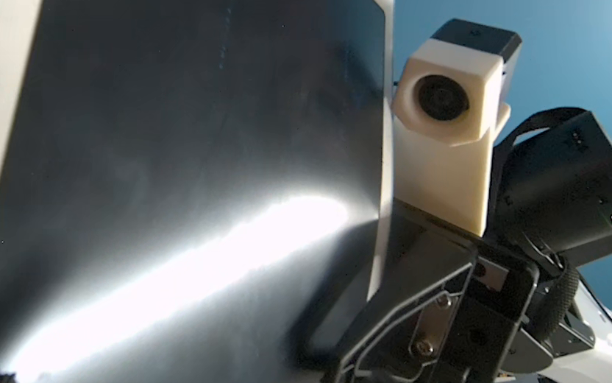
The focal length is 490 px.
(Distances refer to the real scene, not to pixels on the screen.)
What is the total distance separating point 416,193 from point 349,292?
6.9 centimetres

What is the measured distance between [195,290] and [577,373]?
0.363m

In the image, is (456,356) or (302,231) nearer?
(302,231)

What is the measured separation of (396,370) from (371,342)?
3.7 cm

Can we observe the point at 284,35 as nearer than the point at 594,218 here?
Yes

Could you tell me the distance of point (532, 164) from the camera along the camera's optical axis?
0.293 metres

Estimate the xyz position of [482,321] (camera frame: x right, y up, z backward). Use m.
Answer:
(0.074, -0.051, -0.252)

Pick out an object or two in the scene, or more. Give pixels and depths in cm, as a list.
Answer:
- panel [172, 71]: 11.6 cm

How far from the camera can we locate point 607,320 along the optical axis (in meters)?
0.443

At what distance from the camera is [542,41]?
0.667 metres

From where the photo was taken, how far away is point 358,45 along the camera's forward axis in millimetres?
214

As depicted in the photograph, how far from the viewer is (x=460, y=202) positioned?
0.836 feet

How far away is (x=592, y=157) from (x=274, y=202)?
0.603 feet

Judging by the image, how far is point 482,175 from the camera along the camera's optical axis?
0.241 m

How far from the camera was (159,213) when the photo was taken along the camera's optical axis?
0.119 meters

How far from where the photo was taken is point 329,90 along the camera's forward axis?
19.3 centimetres

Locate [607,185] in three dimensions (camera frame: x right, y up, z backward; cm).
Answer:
(13.7, 0.6, -27.5)
